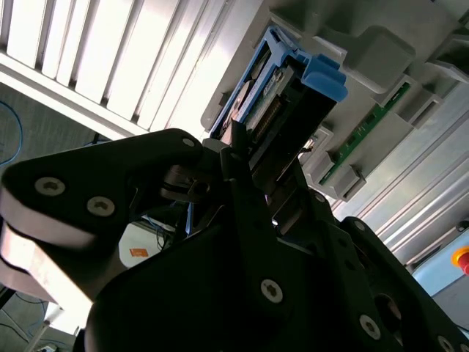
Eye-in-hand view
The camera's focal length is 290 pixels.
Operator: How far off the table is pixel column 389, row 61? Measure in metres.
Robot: 0.140 meters
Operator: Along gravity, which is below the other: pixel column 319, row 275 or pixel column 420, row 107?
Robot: pixel column 420, row 107
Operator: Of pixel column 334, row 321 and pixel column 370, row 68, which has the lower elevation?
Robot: pixel column 370, row 68
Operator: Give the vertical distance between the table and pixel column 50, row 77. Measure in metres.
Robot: 0.000 meters
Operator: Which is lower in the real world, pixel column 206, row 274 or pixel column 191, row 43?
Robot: pixel column 191, row 43
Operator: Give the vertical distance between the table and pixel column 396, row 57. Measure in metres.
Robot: 0.140 meters
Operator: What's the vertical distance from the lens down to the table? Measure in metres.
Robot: 0.317 meters
